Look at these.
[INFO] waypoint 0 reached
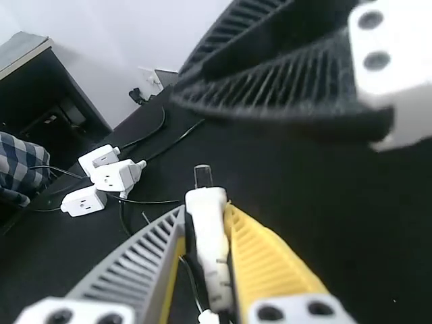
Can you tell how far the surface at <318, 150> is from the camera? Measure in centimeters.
34.3cm

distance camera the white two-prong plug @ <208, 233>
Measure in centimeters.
11.8cm

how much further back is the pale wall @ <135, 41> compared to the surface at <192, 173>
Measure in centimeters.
93.3cm

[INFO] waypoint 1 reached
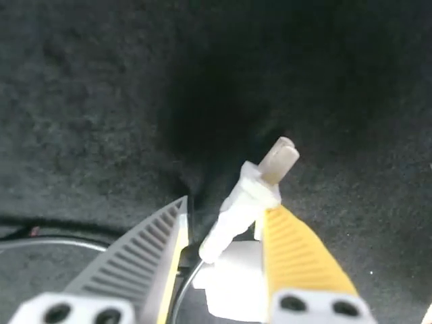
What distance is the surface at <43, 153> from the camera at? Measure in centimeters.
10.9cm

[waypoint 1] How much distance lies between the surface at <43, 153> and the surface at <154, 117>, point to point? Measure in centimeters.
4.2cm

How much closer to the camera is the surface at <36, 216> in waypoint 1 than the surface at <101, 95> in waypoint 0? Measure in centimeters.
146.5cm

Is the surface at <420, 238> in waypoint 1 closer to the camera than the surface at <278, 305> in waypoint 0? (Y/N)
N

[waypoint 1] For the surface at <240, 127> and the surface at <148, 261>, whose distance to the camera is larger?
The surface at <240, 127>

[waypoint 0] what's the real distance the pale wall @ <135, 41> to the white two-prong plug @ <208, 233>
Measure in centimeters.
135.4cm

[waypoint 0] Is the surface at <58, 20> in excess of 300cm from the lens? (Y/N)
N

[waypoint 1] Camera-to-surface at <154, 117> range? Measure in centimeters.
10.7cm

